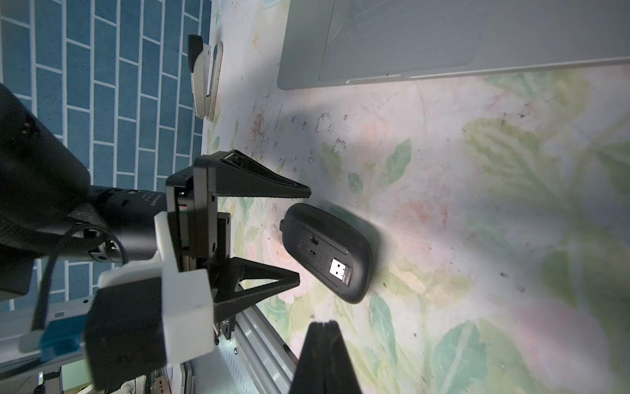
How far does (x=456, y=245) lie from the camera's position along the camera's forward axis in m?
0.137

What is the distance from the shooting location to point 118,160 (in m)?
0.560

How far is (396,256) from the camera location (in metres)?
0.166

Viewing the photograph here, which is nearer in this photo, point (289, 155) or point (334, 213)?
point (334, 213)

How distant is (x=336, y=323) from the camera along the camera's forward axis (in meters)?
0.091

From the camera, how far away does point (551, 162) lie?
0.351 feet

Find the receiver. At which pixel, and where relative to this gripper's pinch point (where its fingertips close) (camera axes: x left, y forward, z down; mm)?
(340, 269), offset (-18, 79, -2)

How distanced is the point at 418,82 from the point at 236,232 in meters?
0.346

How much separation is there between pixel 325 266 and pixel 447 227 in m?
0.096

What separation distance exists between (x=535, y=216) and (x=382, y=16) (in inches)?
6.58

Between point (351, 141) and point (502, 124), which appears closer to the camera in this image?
point (502, 124)

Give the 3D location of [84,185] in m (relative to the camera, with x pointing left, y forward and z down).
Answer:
(0.165, 0.156, -0.012)

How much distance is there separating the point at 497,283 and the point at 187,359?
16.4 centimetres

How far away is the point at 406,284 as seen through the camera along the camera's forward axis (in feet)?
0.525

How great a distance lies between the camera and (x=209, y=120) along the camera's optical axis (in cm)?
52.5

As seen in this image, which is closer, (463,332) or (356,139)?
(463,332)

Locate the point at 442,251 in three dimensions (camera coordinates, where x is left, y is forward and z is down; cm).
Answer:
(-8.0, 14.3, 2.9)

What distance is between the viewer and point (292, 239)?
22.0 centimetres
